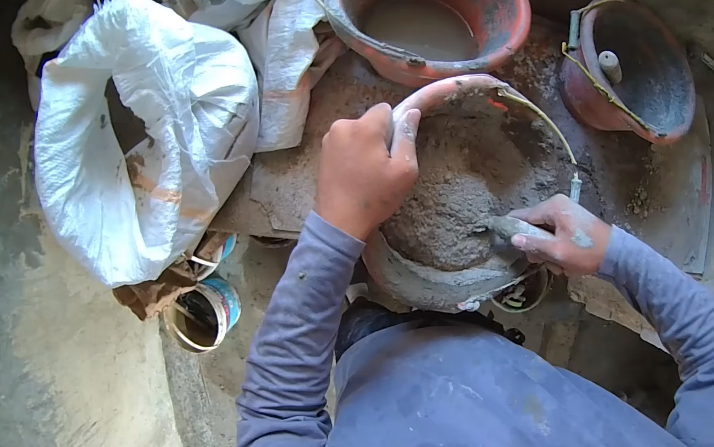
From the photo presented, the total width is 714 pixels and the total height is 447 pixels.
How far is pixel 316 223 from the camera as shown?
318mm

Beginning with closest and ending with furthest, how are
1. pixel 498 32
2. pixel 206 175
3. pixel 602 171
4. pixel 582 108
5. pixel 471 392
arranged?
pixel 471 392
pixel 206 175
pixel 498 32
pixel 582 108
pixel 602 171

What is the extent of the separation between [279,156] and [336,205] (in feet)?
1.076

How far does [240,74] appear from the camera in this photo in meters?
0.391

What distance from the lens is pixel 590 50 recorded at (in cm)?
37.5

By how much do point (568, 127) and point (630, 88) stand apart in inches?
7.43

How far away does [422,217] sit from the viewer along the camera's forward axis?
1.407 feet

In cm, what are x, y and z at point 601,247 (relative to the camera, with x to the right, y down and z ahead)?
(26.1, 2.3, 29.3)

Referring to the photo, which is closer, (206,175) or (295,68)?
(206,175)

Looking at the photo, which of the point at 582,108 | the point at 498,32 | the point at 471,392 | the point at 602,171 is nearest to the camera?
the point at 471,392

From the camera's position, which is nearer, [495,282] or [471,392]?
[471,392]

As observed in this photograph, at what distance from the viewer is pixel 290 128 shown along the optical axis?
0.527 m

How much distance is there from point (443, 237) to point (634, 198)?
0.512 meters

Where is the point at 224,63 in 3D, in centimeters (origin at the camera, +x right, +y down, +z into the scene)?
(-18.4, -21.1, 38.9)

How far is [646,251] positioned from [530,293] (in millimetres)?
1044

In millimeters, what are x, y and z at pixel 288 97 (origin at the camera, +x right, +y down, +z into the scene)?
(-111, -192, 490)

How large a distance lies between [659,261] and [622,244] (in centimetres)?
5.3

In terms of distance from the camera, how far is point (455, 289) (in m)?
0.417

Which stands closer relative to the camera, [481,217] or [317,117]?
[481,217]

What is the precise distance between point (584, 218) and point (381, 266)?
0.235 m

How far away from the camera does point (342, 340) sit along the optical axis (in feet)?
2.232

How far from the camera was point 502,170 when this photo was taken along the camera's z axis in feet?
1.545

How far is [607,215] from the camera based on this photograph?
0.564m
